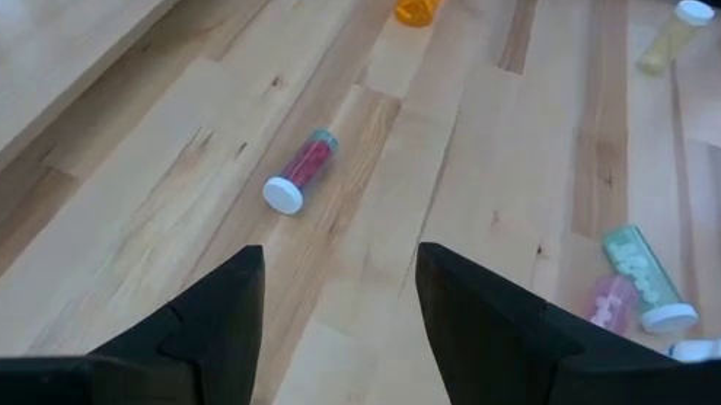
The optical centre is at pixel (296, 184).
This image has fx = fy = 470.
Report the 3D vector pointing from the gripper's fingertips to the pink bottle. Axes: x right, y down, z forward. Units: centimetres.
(18.2, 4.9, 17.2)

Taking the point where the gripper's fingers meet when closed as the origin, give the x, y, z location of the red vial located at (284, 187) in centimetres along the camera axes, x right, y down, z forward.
(-1.8, -1.7, 18.8)

